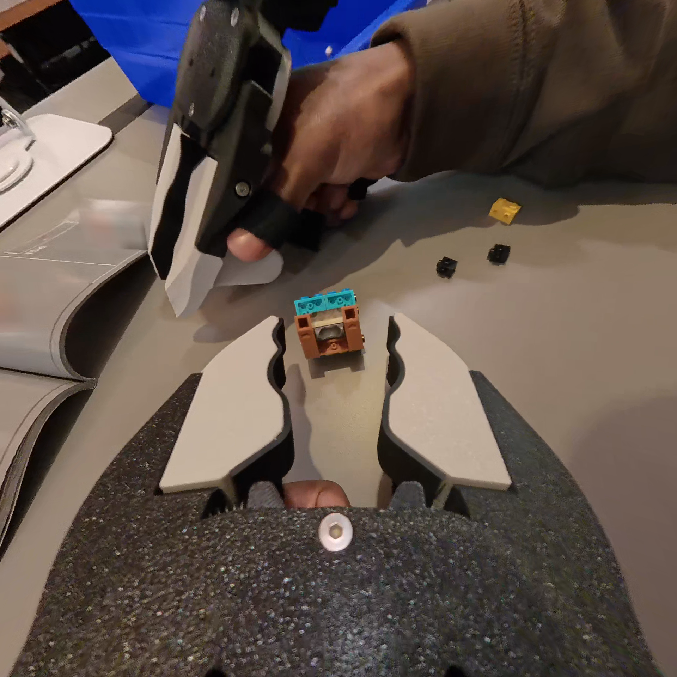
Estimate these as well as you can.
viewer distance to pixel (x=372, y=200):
23.1 centimeters
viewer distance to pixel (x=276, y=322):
11.8 centimeters
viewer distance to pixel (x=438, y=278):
19.0 centimeters
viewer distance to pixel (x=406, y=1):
26.5 centimeters
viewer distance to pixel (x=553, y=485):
6.0 centimeters
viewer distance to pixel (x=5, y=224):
27.5 centimeters
